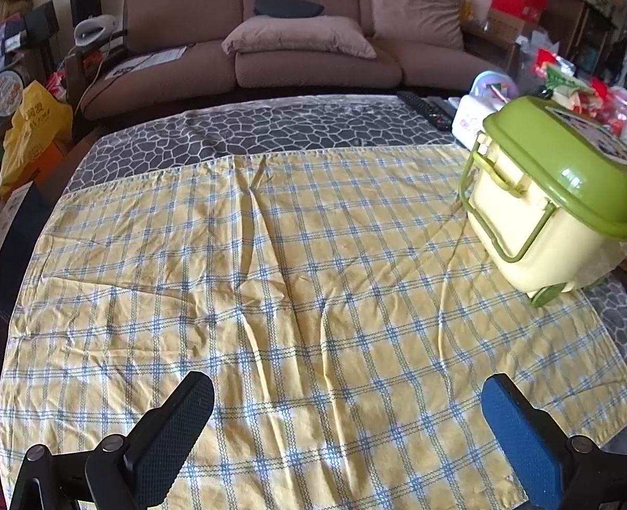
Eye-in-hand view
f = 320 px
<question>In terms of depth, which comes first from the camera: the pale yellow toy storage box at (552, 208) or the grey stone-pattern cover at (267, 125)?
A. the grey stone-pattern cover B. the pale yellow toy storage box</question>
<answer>B. the pale yellow toy storage box</answer>
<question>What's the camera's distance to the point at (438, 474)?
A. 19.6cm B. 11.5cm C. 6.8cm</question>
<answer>A. 19.6cm</answer>
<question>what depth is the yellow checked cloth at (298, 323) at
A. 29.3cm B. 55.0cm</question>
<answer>A. 29.3cm</answer>
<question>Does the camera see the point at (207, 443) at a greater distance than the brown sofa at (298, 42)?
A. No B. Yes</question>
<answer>A. No</answer>
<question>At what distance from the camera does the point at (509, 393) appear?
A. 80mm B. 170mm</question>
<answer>A. 80mm</answer>
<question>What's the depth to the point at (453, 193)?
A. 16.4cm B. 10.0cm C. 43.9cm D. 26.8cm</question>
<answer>C. 43.9cm</answer>
